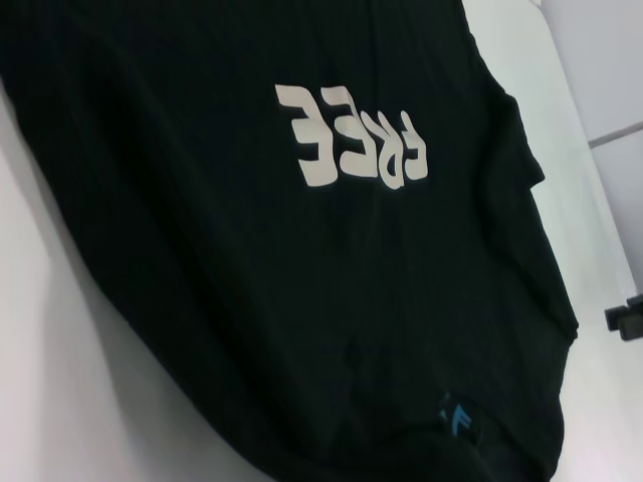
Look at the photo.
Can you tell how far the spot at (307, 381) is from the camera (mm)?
236
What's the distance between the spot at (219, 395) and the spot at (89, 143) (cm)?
9.4
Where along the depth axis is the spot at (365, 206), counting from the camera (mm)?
328
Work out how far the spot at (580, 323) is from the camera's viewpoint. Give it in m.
0.580
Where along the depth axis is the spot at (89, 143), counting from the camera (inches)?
7.8
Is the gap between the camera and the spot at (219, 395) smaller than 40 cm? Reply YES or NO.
YES
